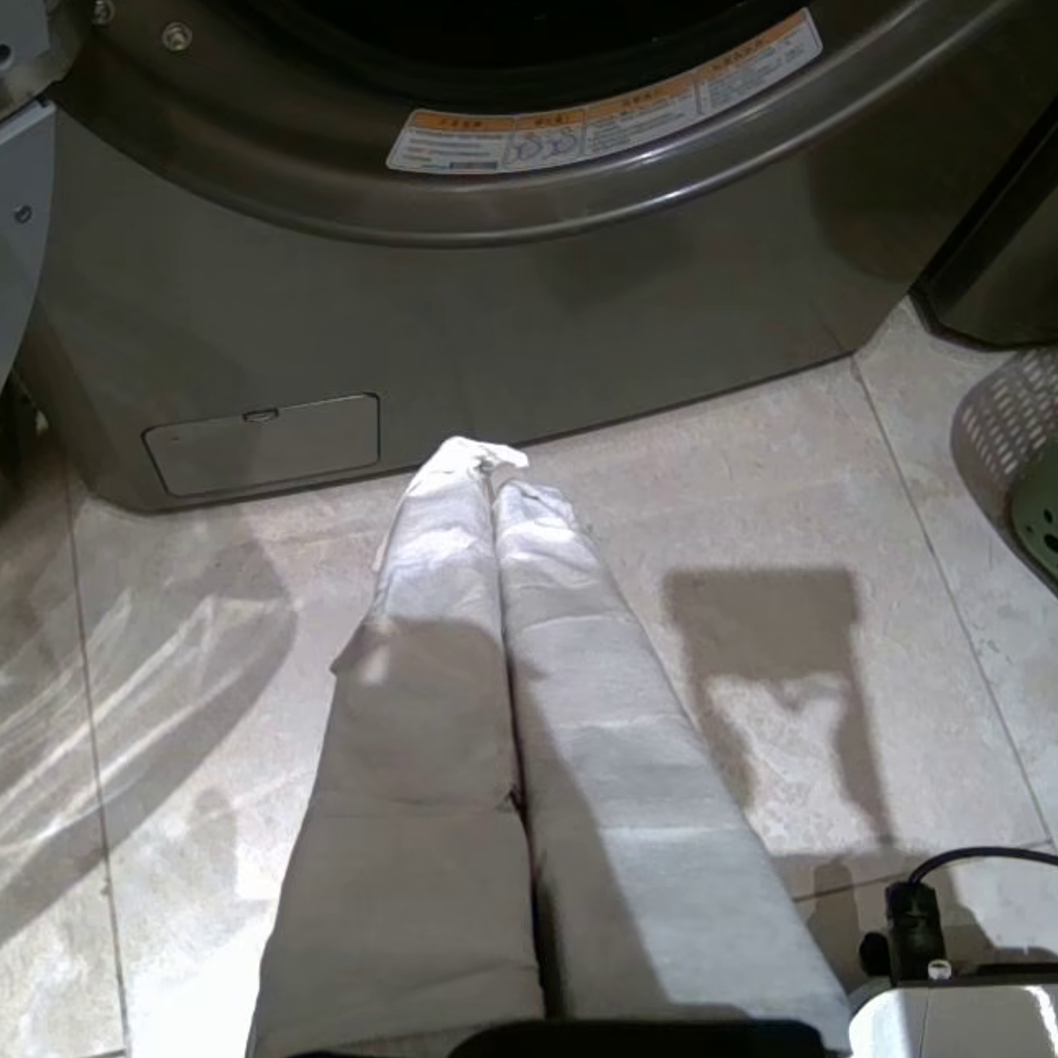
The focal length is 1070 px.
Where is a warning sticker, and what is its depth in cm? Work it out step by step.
Pixel: (450, 145)
Edge pixels: (387, 165), (818, 53)
Size in the image = √((818 − 387)² + (165 − 53)²) = 445 px
Physical size ≈ 23.6 cm
Depth = focal length × physical size ÷ size in the image = 1070 × 23.6 ÷ 445 = 56.7 cm
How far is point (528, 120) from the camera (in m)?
0.558
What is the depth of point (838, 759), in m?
0.770
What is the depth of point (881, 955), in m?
0.695
